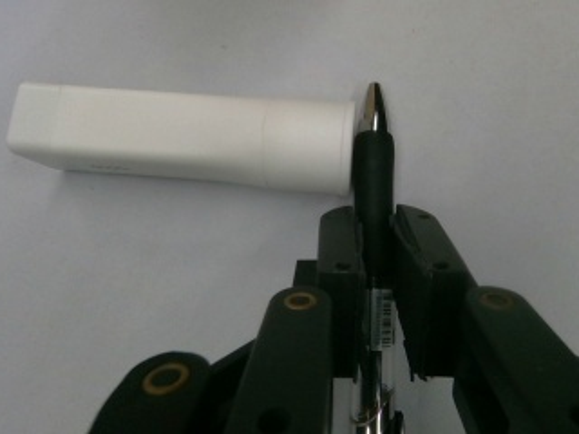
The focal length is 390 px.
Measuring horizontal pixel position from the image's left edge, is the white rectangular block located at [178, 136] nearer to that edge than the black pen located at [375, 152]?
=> yes
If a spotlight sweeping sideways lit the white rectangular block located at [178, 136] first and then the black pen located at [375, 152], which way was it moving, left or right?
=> right
